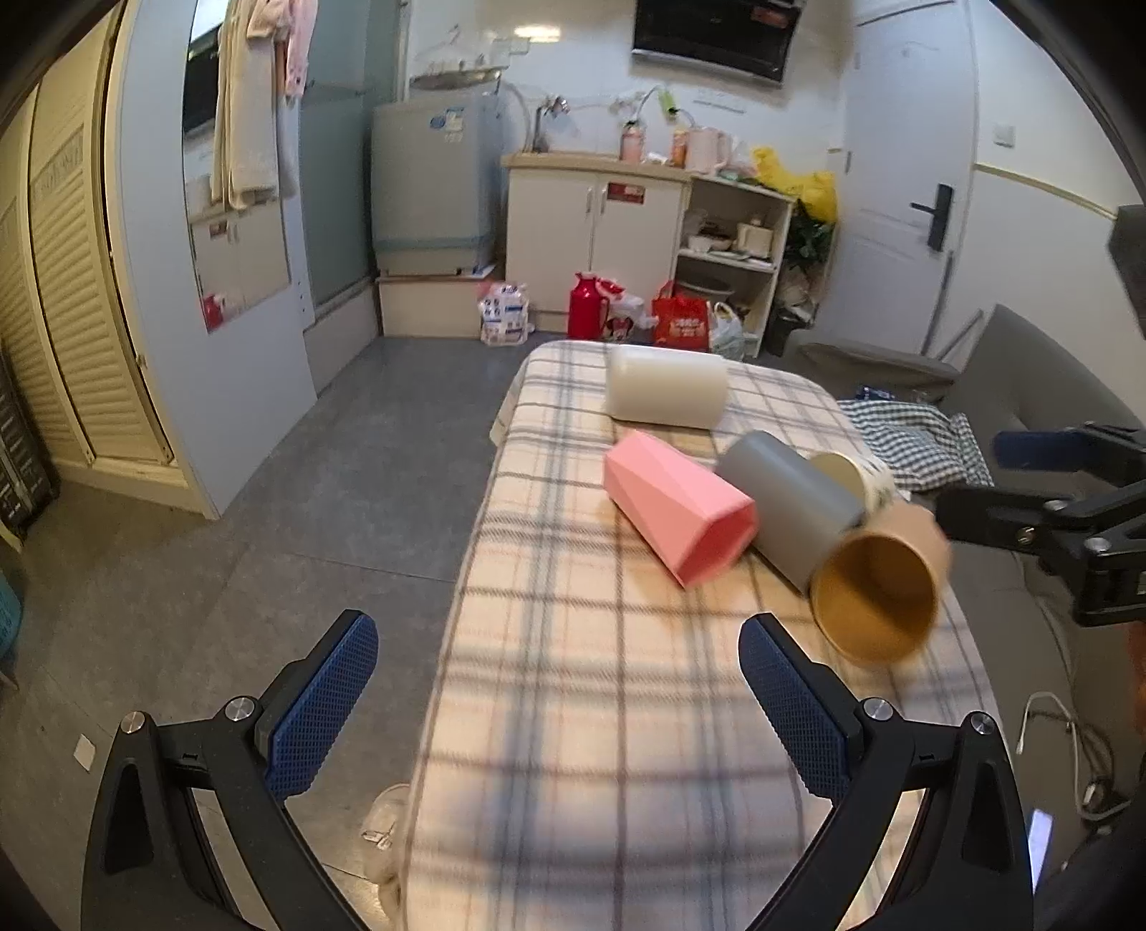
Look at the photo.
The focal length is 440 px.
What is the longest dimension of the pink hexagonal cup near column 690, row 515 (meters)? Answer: Approx. 0.11 meters.
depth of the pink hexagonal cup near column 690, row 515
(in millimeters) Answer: Approx. 231 millimeters.
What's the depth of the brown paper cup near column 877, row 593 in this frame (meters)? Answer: Approx. 0.26 meters.
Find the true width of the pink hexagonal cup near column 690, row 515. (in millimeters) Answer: Approx. 56 millimeters.
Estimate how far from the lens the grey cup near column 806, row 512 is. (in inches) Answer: Approx. 9 inches.
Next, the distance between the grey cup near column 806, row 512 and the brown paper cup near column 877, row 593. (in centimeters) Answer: Approx. 11 centimeters.
